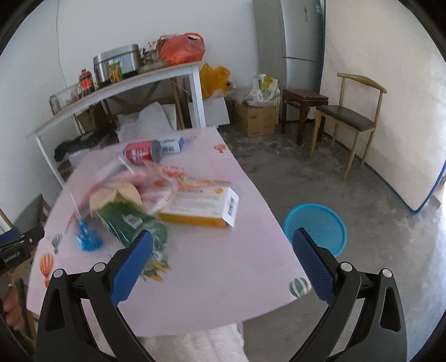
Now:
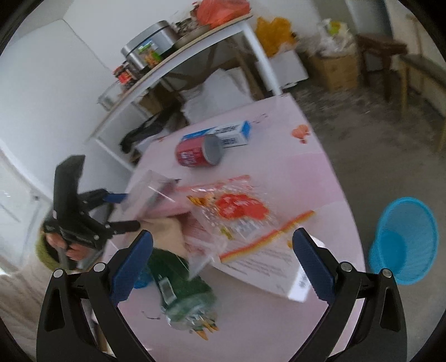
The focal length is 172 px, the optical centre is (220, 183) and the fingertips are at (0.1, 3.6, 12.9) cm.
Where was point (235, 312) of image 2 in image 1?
[182, 249]
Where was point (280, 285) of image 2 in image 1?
[215, 212]
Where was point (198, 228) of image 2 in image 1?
[150, 188]
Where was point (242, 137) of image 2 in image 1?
[178, 147]
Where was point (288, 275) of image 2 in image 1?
[219, 206]
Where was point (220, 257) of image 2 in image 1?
[168, 203]
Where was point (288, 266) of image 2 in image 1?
[218, 202]
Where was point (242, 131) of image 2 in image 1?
[178, 143]
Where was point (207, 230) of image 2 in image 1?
[158, 185]
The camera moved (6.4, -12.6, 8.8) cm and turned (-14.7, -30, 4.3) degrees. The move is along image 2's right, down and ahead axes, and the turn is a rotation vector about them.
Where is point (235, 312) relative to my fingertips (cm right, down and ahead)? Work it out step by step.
In image 1: (182, 249)
Lens distortion: too large to triangulate
Estimated depth ≈ 16.9 cm
Right of the camera ≈ 1.8 cm
Down from the camera ≈ 16.0 cm
From the fingertips = (right, down, depth) − fingertips = (1.8, 16.0, 16.9) − (0.1, 3.6, 12.9) = (1.7, 12.4, 4.0) cm
Between the fingers? no
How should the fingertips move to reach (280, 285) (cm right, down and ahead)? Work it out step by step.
In image 1: (215, 212)
Lens distortion: too large to triangulate
Estimated depth ≈ 14.1 cm
Right of the camera ≈ 5.9 cm
Down from the camera ≈ 10.0 cm
From the fingertips = (right, down, depth) − fingertips = (5.9, 10.0, 14.1) − (0.1, 3.6, 12.9) = (5.8, 6.4, 1.2) cm
Between the fingers? no
